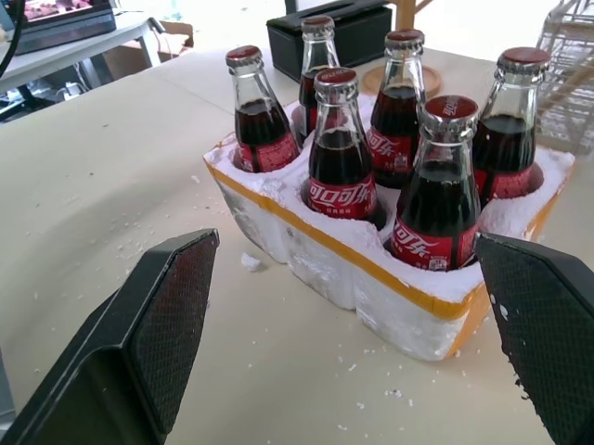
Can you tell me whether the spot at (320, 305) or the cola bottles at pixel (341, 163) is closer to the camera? the cola bottles at pixel (341, 163)
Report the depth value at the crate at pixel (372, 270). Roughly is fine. 219 mm
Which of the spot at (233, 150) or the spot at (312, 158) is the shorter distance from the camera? the spot at (312, 158)
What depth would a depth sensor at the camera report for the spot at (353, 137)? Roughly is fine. 230 mm
